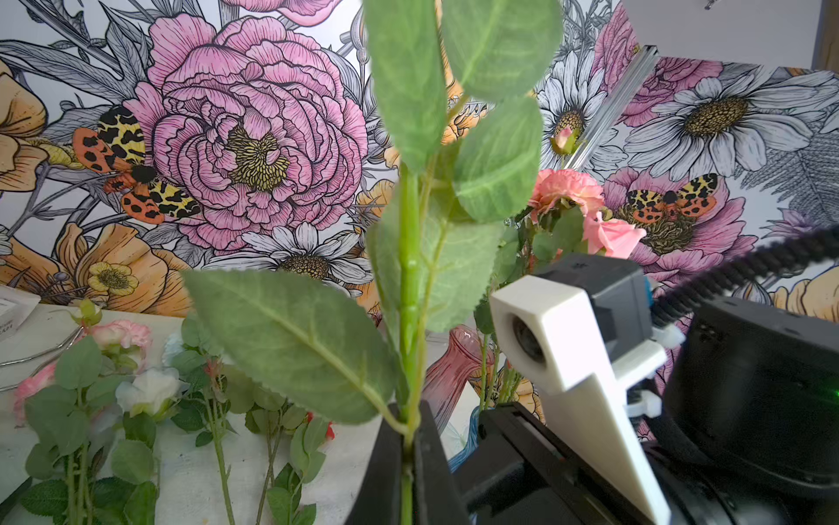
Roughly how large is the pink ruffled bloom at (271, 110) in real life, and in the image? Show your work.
Real size ≈ 29.7 cm
Edge pixels: (146, 161), (341, 83)
Size in the image = √((341 − 146)² + (161 − 83)²) = 210 px
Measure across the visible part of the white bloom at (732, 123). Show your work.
Real size ≈ 17.2 cm
Edge pixels: (725, 87), (742, 166)
Size in the image = √((742 − 725)² + (166 − 87)²) = 81 px
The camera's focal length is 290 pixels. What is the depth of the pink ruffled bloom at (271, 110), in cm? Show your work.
Depth = focal length × real size ÷ size in the image = 290 × 29.7 ÷ 210 = 41.0 cm
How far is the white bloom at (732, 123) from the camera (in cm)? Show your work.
Depth = focal length × real size ÷ size in the image = 290 × 17.2 ÷ 81 = 61.6 cm
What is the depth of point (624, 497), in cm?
10.9
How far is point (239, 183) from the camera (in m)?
0.48
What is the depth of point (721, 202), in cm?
59.0
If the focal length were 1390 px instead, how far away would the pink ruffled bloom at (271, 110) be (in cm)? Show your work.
Depth = focal length × real size ÷ size in the image = 1390 × 29.7 ÷ 210 = 196.6 cm
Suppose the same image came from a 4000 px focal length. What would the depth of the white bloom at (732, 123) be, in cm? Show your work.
Depth = focal length × real size ÷ size in the image = 4000 × 17.2 ÷ 81 = 849.4 cm
